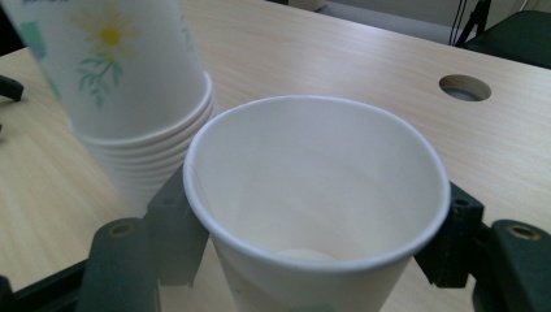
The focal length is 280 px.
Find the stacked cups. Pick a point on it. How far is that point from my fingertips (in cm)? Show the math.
Where the fingertips would meet: at (297, 177), depth ≈ 11.2 cm
Stacked cups: at (122, 72), depth ≈ 10.9 cm
Forward = object depth - fingertip depth = 10.9 - 11.2 = -0.3 cm
Right of the fingertips ≈ -6.8 cm
Down from the fingertips ≈ -4.1 cm
Straight-line distance = √(forward² + right² + down²) = √((-0.3)² + (-6.8)² + (-4.1)²) = 7.9 cm
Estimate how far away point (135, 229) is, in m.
0.065
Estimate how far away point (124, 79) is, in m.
0.111
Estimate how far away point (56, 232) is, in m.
0.210
